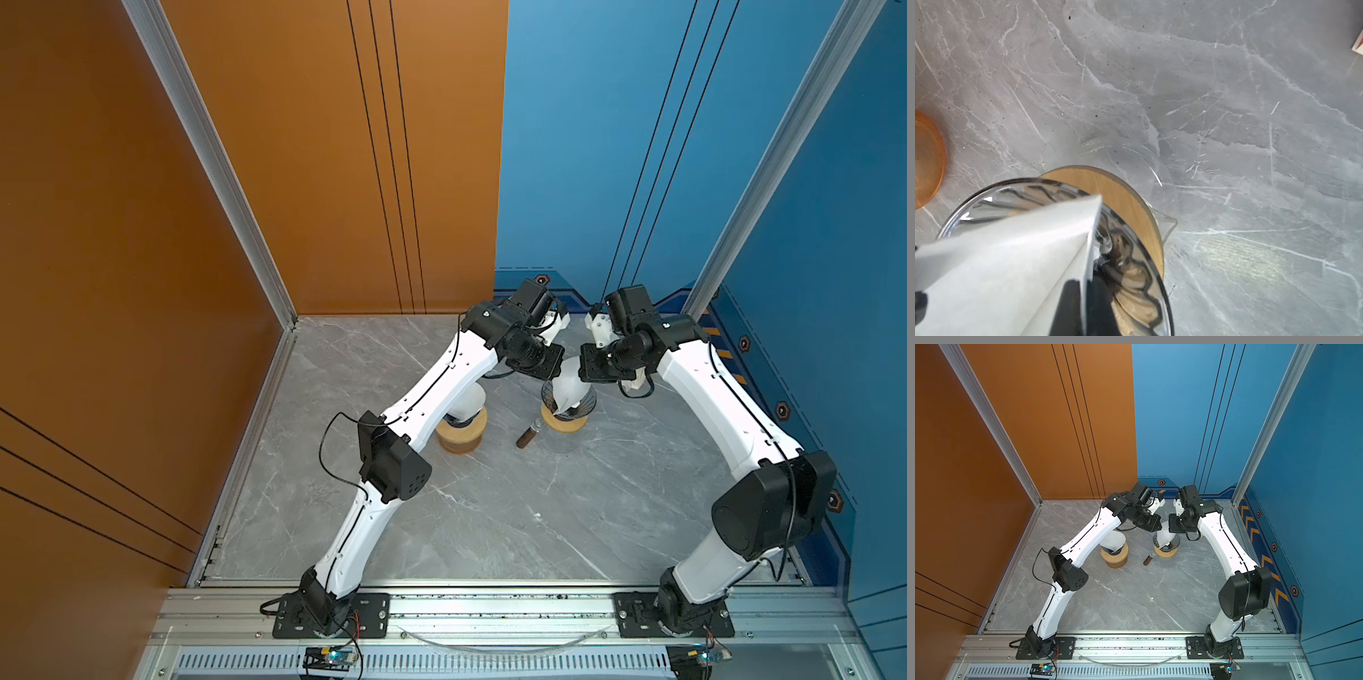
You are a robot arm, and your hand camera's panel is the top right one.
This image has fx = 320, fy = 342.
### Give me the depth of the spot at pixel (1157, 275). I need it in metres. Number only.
0.13

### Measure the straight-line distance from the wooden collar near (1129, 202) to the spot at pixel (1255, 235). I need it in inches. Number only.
6

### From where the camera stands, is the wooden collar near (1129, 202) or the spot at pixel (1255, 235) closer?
wooden collar near (1129, 202)

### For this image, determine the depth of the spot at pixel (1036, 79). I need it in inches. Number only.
12

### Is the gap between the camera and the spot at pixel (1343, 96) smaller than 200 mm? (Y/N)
N

